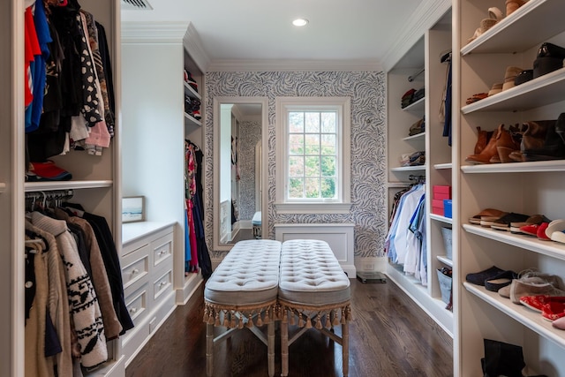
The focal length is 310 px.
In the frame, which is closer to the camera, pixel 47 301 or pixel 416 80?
pixel 47 301

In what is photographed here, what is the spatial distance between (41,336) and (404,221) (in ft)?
9.60

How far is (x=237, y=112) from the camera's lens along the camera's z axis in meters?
3.93

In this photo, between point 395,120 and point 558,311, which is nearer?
point 558,311

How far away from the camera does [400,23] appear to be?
2895mm

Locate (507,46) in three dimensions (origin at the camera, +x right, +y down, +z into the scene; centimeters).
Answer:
(116, -73, 162)

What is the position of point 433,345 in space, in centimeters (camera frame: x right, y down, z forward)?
(106, 110, 220)

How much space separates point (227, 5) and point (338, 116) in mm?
1872

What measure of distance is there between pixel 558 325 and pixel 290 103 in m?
3.24

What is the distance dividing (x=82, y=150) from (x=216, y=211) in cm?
234

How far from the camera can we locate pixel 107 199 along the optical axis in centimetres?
161

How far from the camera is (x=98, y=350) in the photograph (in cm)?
130

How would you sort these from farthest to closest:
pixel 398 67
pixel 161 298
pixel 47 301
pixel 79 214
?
pixel 398 67 → pixel 161 298 → pixel 79 214 → pixel 47 301

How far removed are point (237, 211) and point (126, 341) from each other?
7.09ft

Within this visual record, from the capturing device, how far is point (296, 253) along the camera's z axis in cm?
251

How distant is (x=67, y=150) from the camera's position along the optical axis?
4.40 feet

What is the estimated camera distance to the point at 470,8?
1685mm

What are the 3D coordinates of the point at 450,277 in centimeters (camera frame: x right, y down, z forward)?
(133, 70, 248)

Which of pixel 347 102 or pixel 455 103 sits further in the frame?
pixel 347 102

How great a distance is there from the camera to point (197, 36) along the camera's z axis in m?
3.12

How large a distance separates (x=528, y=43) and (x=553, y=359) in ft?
5.17

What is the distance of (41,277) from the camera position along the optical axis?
1.13 m

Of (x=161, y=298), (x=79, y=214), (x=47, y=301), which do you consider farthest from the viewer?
(x=161, y=298)
